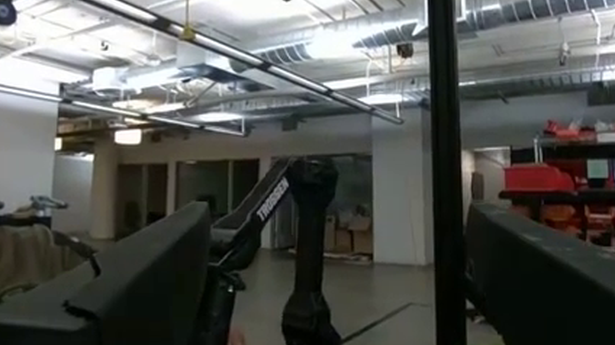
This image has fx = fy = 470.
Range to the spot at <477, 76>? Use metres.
I'd estimate 4.60 metres.
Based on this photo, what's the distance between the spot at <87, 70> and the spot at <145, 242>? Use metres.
~5.73 metres
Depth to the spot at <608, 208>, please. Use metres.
The depth is 2.15 metres.
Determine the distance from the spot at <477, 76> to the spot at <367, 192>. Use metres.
Roughly 1.80 metres.
